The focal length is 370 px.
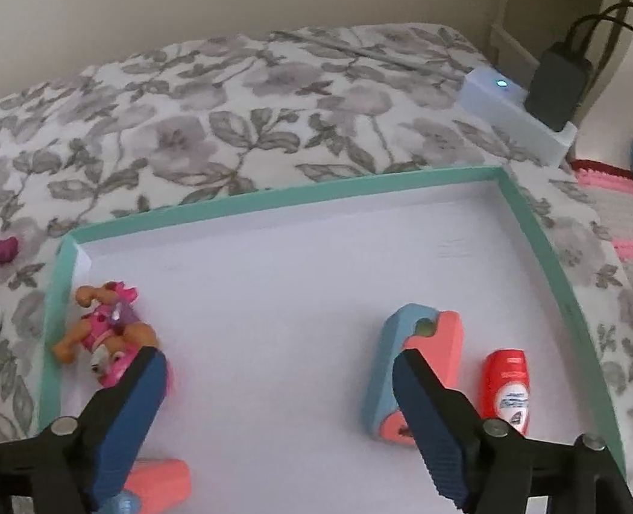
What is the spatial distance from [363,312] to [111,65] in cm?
42.5

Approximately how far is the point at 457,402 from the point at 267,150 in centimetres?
24.0

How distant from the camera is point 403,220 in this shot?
0.24m

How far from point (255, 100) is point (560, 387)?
32.8cm

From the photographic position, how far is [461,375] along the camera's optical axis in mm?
186

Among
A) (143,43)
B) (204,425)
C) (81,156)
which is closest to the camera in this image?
(204,425)

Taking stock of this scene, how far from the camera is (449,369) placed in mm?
167

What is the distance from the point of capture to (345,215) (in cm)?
23.8

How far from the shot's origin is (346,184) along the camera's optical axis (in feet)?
0.72

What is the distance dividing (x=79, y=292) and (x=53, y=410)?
69 millimetres

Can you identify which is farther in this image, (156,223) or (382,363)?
(156,223)

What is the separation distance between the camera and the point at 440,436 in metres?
0.07

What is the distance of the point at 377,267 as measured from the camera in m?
0.22

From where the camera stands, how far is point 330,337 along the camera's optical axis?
19.7 centimetres

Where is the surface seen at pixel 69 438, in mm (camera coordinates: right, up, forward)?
(-52, -40, 60)

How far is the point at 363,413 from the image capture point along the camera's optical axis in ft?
0.57

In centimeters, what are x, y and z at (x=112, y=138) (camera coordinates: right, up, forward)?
(-18.0, 10.7, 28.3)

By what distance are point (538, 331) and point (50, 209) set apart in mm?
367

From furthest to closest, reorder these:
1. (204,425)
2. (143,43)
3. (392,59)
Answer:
(143,43), (392,59), (204,425)

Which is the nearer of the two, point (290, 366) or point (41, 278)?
point (290, 366)

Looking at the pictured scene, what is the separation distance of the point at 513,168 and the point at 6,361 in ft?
1.36

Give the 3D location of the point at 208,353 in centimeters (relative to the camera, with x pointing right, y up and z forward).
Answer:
(-5.7, -5.2, 19.0)

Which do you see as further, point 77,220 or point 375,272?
point 77,220
